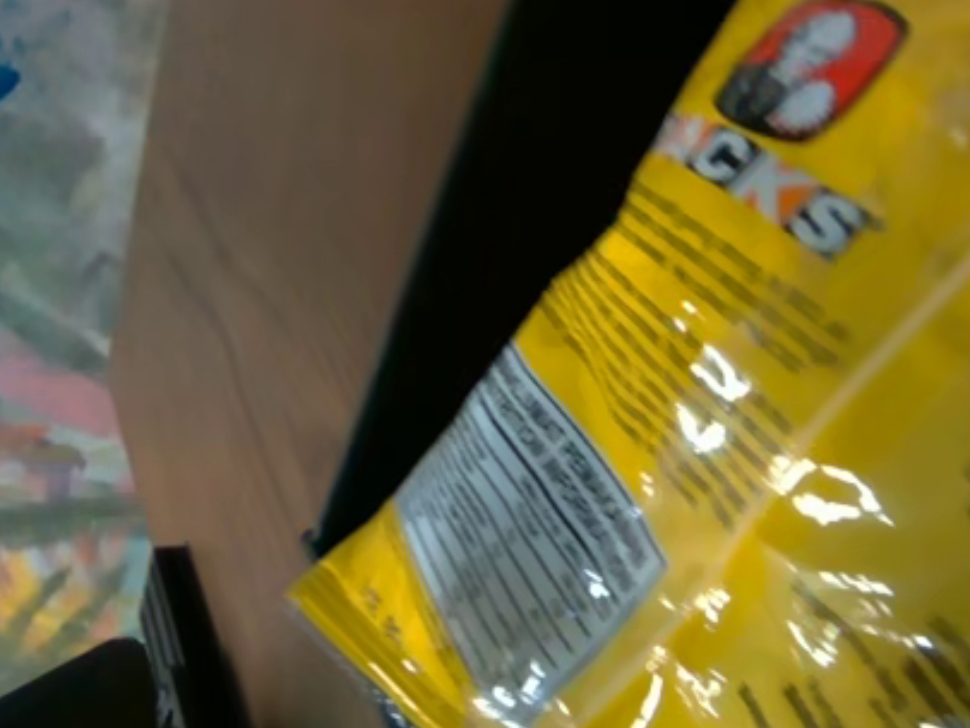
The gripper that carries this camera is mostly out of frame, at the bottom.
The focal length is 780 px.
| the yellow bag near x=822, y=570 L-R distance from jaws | right: 2.7 centimeters |
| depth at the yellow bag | 7.0 centimeters |
